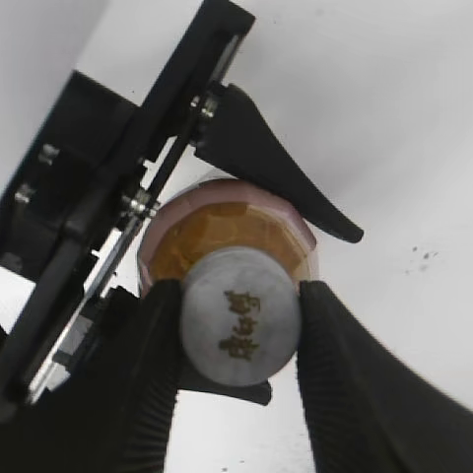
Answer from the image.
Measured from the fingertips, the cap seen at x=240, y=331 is 1.7 centimetres away.
